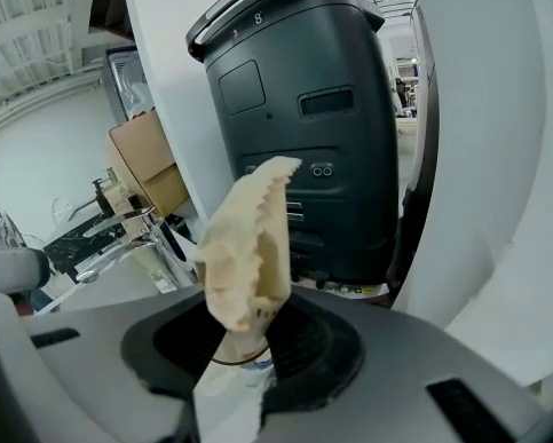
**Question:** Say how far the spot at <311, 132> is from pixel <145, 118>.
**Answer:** About 68.1cm.

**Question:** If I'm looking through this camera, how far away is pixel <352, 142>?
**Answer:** About 35.9cm.

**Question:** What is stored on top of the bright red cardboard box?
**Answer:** The cardboard box is brown, not bright red.

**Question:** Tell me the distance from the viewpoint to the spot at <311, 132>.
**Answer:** About 37.8cm.

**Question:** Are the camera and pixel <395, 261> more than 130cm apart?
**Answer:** No.

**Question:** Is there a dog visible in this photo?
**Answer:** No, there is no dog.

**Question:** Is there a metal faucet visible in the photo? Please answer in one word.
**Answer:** Yes

